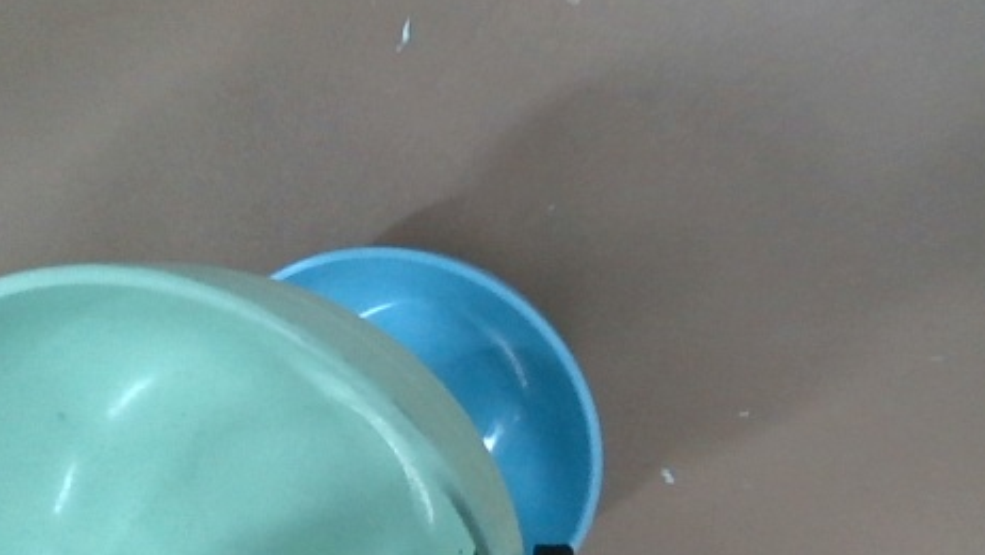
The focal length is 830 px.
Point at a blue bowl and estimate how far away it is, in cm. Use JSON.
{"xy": [491, 349], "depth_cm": 29.1}
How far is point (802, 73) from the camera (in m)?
0.28
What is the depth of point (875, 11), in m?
0.27
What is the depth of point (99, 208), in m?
0.31
